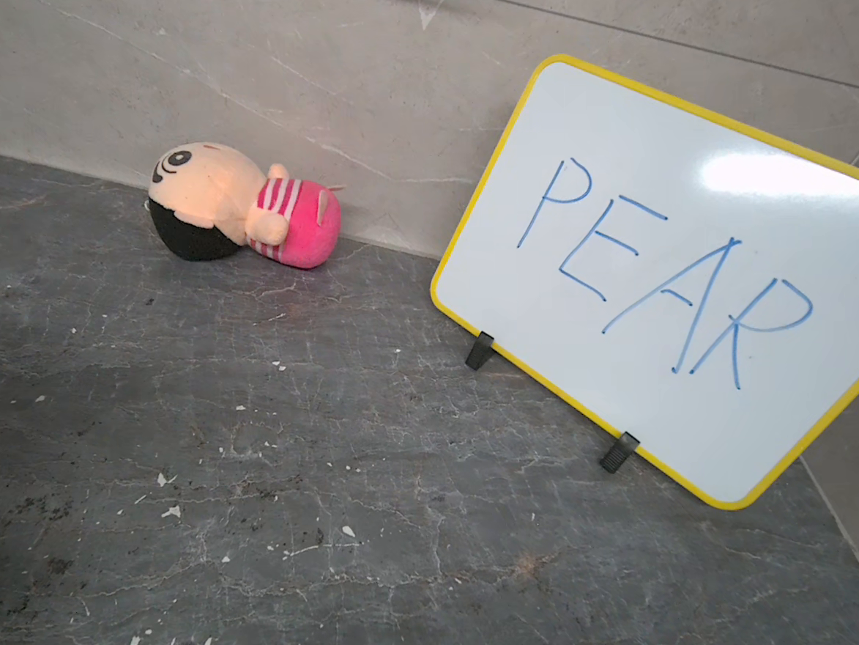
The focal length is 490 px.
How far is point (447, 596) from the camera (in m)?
0.301
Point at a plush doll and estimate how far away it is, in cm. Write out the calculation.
Pixel: (221, 207)
Endpoints: (148, 198), (339, 212)
Size in pixels = √((339 - 148)² + (212 - 198)²) = 192 px
Real size ≈ 16.8 cm
Distance = focal length × real size / size in pixels = 490 × 16.8 / 192 = 42.9 cm
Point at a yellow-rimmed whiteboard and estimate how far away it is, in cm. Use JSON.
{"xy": [700, 273], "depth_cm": 34.9}
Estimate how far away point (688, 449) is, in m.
0.363
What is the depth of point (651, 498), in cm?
37.8
